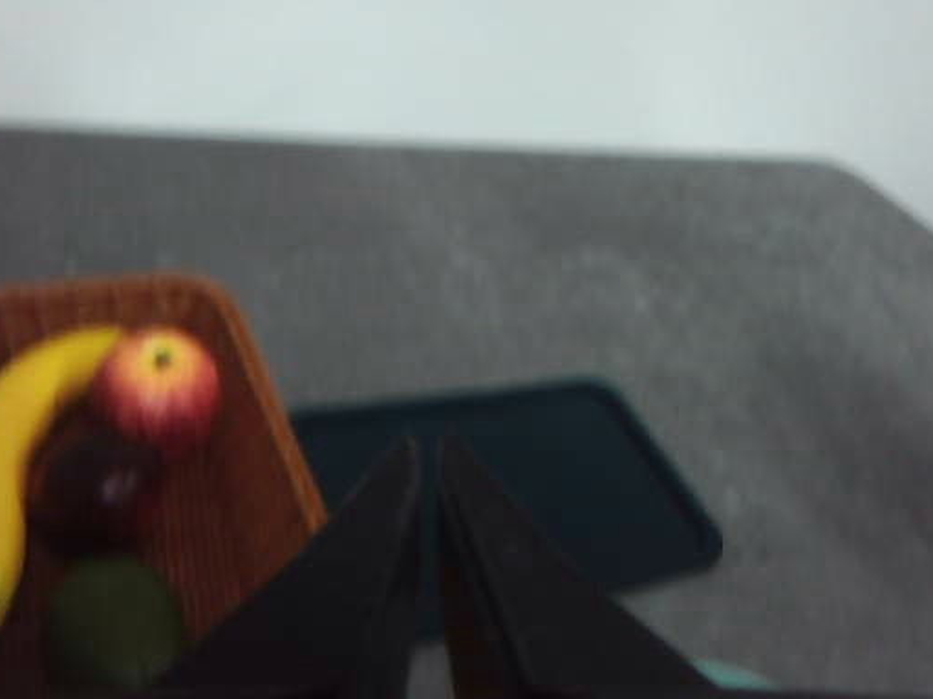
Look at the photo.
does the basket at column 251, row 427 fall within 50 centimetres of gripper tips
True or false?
true
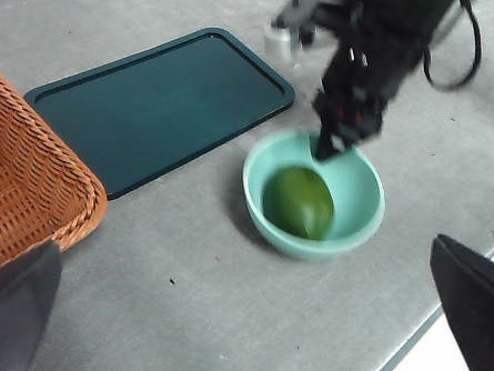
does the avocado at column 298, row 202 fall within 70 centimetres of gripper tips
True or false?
true
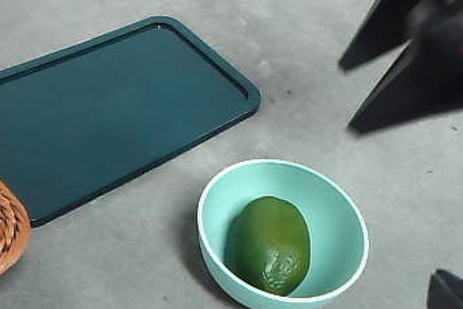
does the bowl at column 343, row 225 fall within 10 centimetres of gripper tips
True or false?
false
